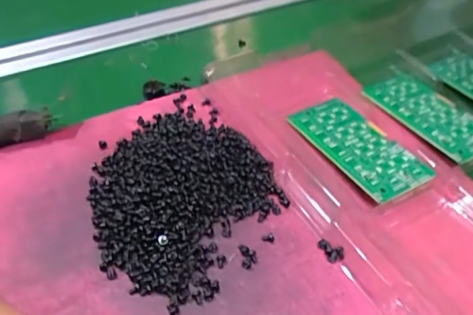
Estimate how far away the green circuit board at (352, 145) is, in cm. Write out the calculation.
Edge pixels: (312, 106), (409, 191)
Actual span ≈ 8.6 cm
Span in pixels = √((409 - 312)² + (191 - 106)²) = 129 px
Focal length ≈ 500 px
Depth = focal length · actual span / span in pixels = 500 · 8.6 / 129 = 33.3 cm
